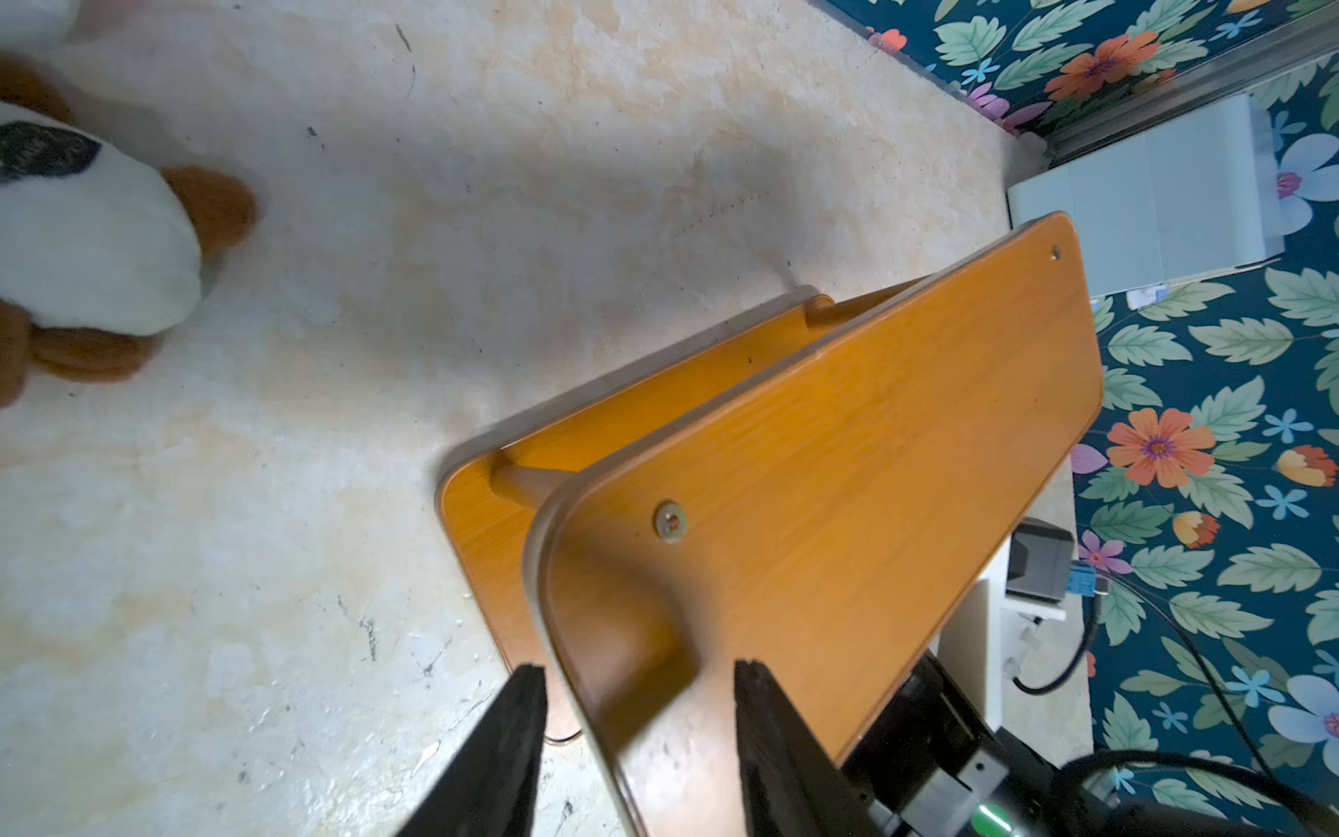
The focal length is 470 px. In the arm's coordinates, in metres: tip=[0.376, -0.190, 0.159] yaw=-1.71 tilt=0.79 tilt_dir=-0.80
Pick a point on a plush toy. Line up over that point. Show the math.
Plush toy: at (109, 228)
Going straight down, the gripper lands at: (648, 685)
Gap right in the image ≈ -0.120 m
Gap up in the image ≈ 0.109 m
Image right, in the arm's axes = (cos(yaw), sin(yaw)) = (cos(-1.71), sin(-1.71)) = (-0.139, -0.990)
Image up, in the arm's axes = (-sin(yaw), cos(yaw)) = (0.990, -0.139)
Move = gap right · image right + gap up · image up = -0.120 · (-0.139, -0.990) + 0.109 · (0.990, -0.139) = (0.125, 0.104) m
New position = tip + move = (0.376, -0.190) + (0.125, 0.104) = (0.501, -0.086) m
Length of the move = √(0.125² + 0.104²) = 0.163 m
Lined up already (within 0.02 m)? 0.163 ≥ 0.02, so no
